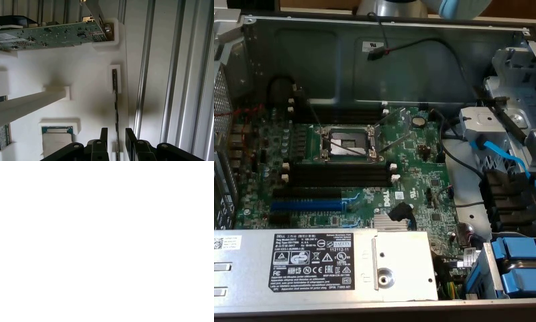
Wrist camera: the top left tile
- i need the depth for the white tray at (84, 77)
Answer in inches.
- About 7.2 inches from the camera.
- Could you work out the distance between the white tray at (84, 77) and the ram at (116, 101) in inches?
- Roughly 2.2 inches in a straight line.
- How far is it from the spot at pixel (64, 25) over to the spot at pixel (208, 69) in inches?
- My estimate is 7.4 inches.
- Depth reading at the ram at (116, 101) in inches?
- About 6.7 inches.
